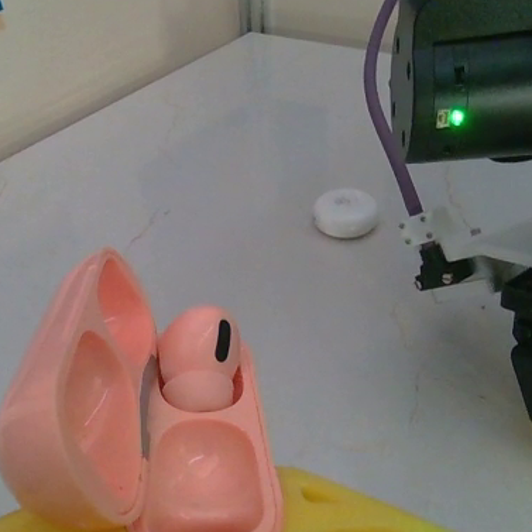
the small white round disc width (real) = 1.9 inches
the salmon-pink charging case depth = 2.9 inches
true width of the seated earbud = 0.6 inches
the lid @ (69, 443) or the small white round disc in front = the lid
